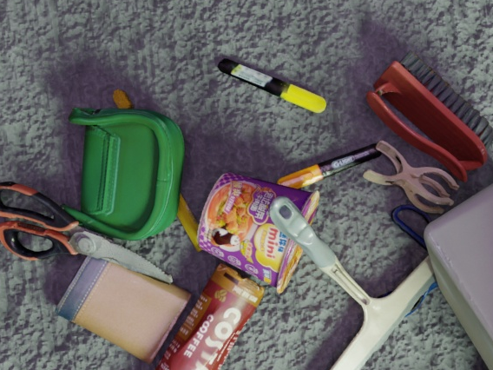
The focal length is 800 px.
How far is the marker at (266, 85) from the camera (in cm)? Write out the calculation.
Opposite edges: (218, 63), (326, 108)
Actual size across the line of sight ≈ 12.6 cm
Size in pixels = √((326 - 218)² + (108 - 63)²) = 117 px
Depth = focal length · actual size / size in pixels = 800 · 12.6 / 117 = 86.2 cm
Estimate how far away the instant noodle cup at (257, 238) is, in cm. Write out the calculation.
Opposite edges: (199, 218), (302, 251)
Actual size across the line of sight ≈ 11.0 cm
Size in pixels = √((302 - 199)² + (251 - 218)²) = 108 px
Depth = focal length · actual size / size in pixels = 800 · 11.0 / 108 = 81.5 cm
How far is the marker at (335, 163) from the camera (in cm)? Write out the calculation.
Opposite edges: (283, 185), (378, 149)
Actual size across the line of sight ≈ 11.0 cm
Size in pixels = √((378 - 283)² + (185 - 149)²) = 102 px
Depth = focal length · actual size / size in pixels = 800 · 11.0 / 102 = 86.3 cm
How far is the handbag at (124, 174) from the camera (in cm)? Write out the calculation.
Opposite edges: (124, 109), (124, 240)
Actual size across the line of sight ≈ 13.2 cm
Size in pixels = 240 - 109 = 131 px
Depth = focal length · actual size / size in pixels = 800 · 13.2 / 131 = 80.6 cm
